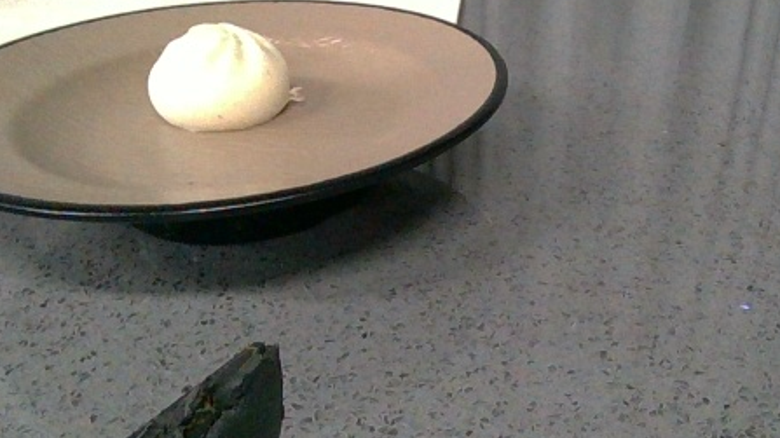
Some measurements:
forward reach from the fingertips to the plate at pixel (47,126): 0.171 metres
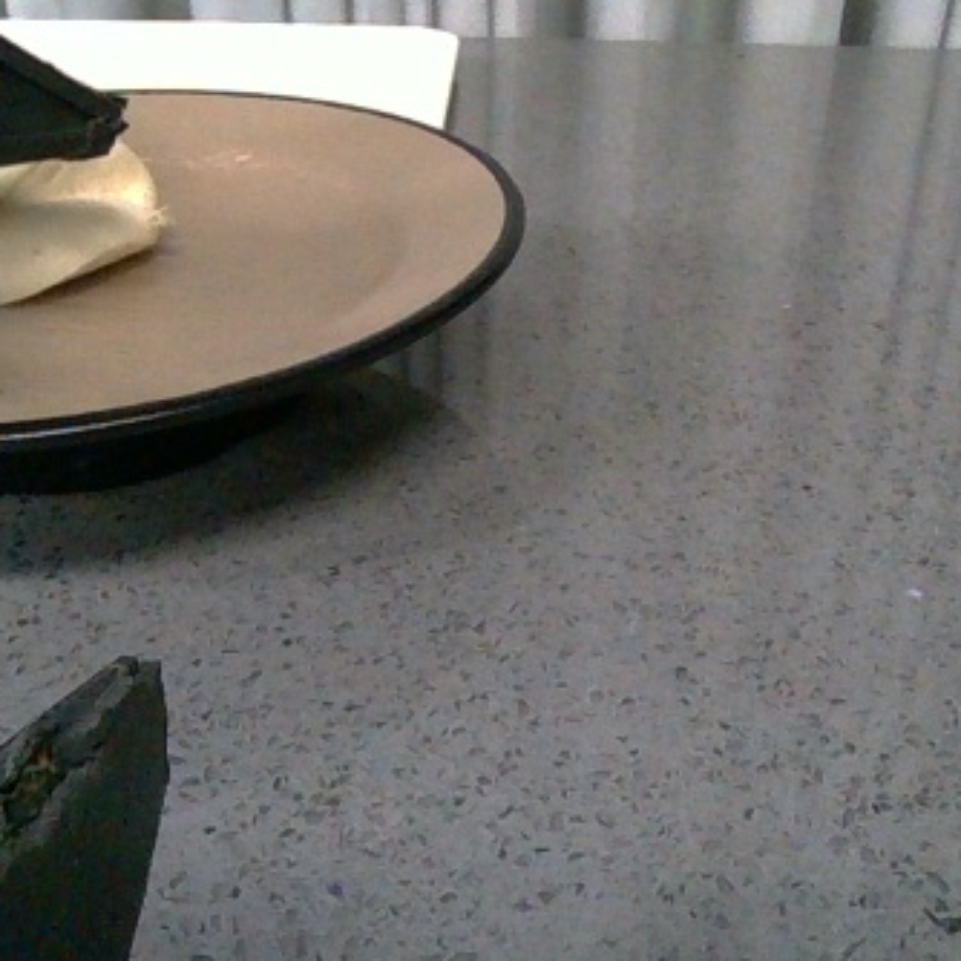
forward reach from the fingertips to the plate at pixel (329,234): 0.232 metres
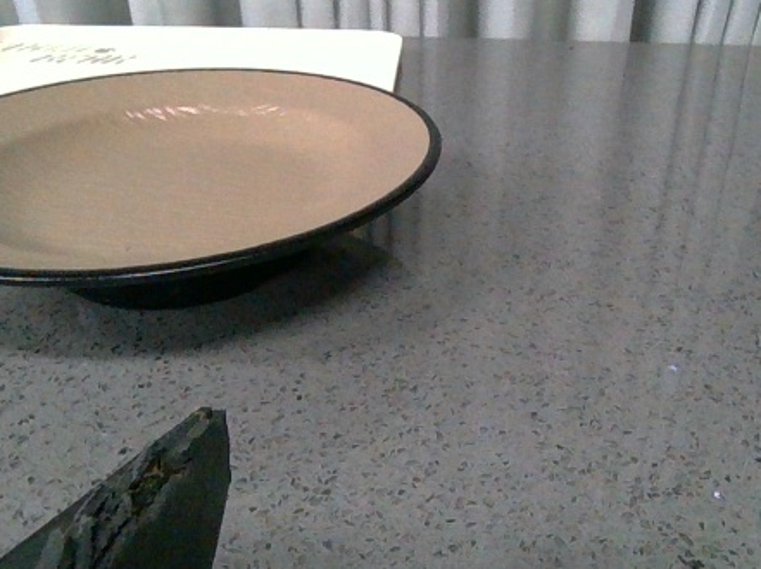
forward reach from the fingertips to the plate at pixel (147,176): 0.215 metres
